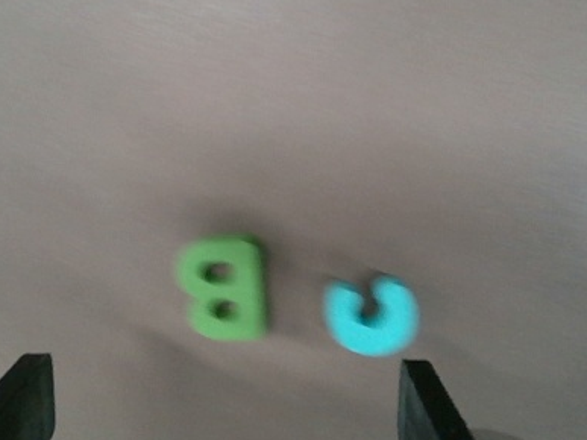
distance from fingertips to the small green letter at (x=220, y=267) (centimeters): 3.4
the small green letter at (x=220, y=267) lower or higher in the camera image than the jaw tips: higher
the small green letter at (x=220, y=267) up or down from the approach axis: up
